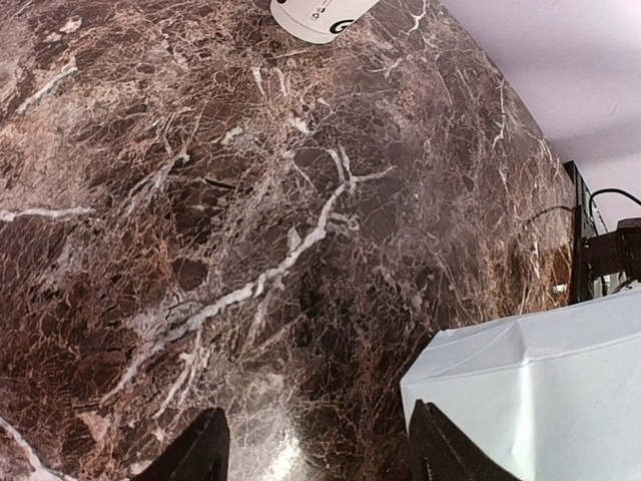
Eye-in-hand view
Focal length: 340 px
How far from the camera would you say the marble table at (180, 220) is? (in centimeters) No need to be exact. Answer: 16
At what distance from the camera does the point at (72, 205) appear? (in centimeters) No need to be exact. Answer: 13
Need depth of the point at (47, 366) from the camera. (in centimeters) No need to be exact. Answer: 11
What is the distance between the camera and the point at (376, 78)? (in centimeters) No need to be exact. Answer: 26
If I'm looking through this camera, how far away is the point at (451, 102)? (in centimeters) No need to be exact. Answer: 31
